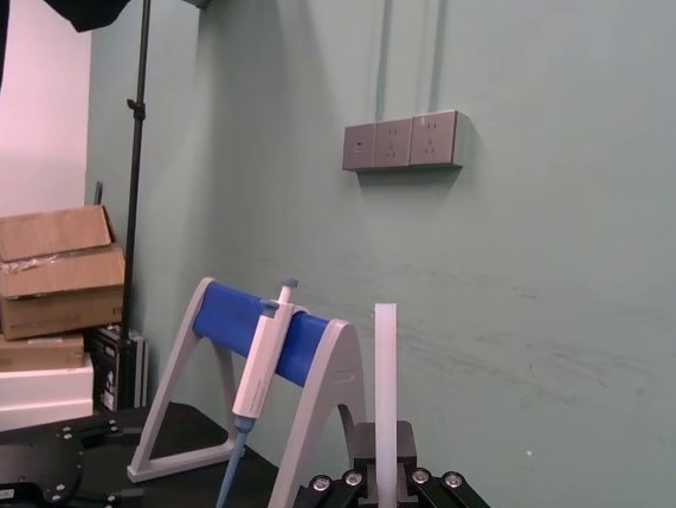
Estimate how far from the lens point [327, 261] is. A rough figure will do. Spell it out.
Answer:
One hundred one centimetres.
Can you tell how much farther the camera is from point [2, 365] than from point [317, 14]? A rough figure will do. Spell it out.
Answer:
Forty-nine centimetres.
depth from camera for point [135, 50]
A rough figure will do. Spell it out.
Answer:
One hundred ninety-six centimetres.
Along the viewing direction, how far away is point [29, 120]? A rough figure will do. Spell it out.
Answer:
Two hundred twenty-seven centimetres.
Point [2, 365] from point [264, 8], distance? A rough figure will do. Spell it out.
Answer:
One hundred forty centimetres.
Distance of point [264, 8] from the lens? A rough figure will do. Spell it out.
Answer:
One hundred twenty-three centimetres.
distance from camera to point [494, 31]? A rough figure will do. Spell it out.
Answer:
Seventy-four centimetres.
